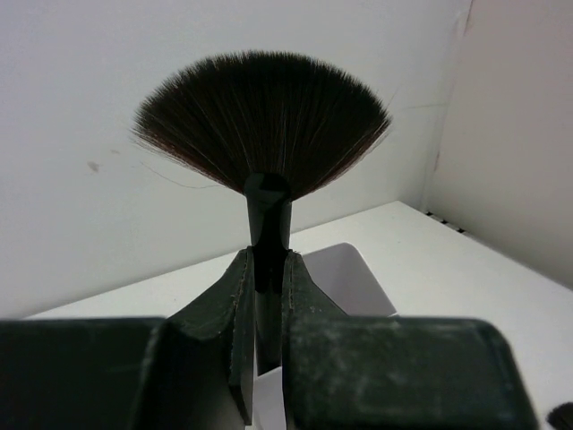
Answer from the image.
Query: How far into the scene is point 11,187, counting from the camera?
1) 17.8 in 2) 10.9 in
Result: 2
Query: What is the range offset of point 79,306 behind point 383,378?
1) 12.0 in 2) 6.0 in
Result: 1
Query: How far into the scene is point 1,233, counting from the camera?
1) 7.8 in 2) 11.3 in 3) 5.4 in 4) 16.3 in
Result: 2
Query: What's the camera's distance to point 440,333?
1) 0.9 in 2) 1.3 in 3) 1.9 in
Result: 2
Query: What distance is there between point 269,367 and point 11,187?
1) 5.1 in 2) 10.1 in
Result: 2
